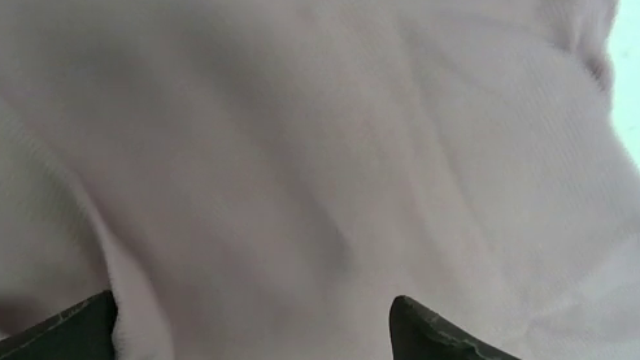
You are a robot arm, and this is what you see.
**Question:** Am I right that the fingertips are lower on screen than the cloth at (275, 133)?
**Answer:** Yes.

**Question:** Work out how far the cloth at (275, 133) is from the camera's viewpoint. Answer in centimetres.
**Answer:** 16.4 cm.

